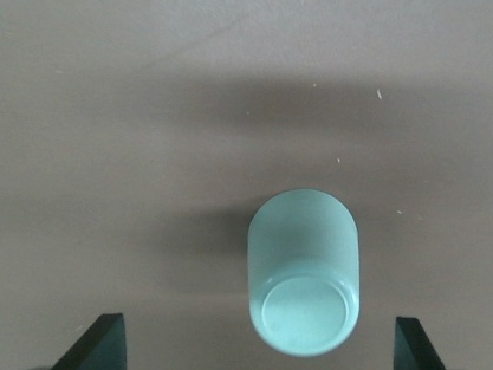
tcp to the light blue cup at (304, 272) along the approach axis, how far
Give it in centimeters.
Only counting the approach direction, the light blue cup at (304, 272) is forward of the fingertip plane by 6 centimeters.
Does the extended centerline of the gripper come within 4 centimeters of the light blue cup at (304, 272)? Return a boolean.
true
